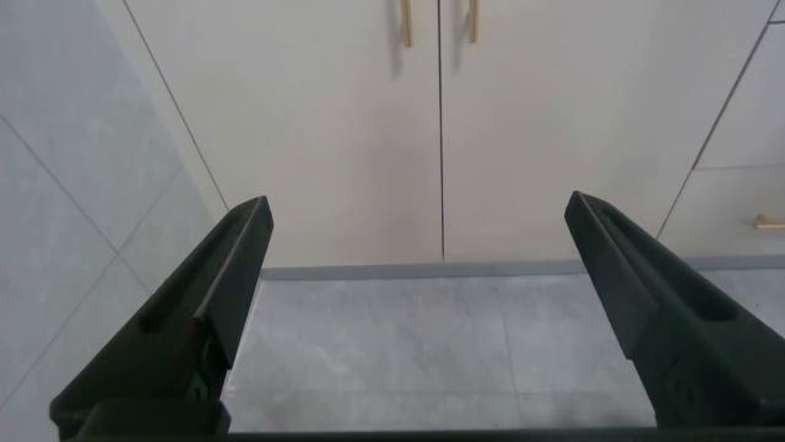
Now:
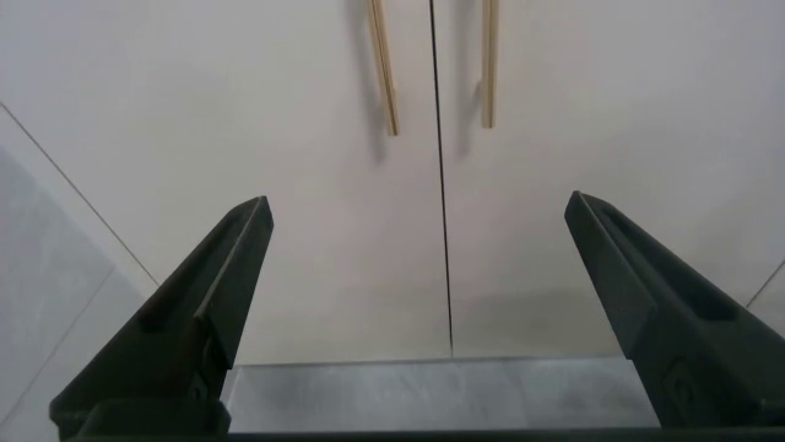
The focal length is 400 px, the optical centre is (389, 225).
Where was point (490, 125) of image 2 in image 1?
[474, 40]
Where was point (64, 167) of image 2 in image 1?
[178, 70]
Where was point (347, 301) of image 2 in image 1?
[364, 198]
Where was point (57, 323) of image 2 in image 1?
[155, 191]
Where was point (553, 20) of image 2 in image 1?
out of view
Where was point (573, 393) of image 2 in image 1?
[538, 301]
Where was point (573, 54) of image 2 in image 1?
out of view
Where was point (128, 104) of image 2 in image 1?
[234, 22]
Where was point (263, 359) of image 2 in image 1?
[290, 258]
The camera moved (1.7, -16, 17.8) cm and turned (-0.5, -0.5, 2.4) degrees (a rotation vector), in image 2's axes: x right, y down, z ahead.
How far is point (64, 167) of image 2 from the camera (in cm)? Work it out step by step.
In image 1: (178, 70)
Lens distortion: small
Corrected for the turn = (178, 70) rotated by (0.5, 0.5, -2.4) degrees = (175, 76)
Shift in x = 175 - 64 = 111 px
Pixels from centre = 175 - 389 = -214 px
Depth = (focal length * move right - pixels from centre * move ahead) / shift = (400 * 1.7 - (-214) * 17.8) / 111 = (680 - (-3809.2)) / 111 = 4489.2 / 111 = 40.4 cm
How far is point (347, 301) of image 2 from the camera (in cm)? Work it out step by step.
In image 1: (364, 198)
Lens distortion: small
Corrected for the turn = (364, 198) rotated by (0.5, 0.5, -2.4) degrees = (366, 196)
Shift in y = 196 - 301 = -105 px
Pixels from centre = 196 - 225 = -29 px
Depth = (focal length * move down - pixels from centre * move ahead) / shift = (400 * (-16) - (-29) * 17.8) / (-105) = (-6400 - (-516.2)) / (-105) = -5883.8 / (-105) = 56.0 cm
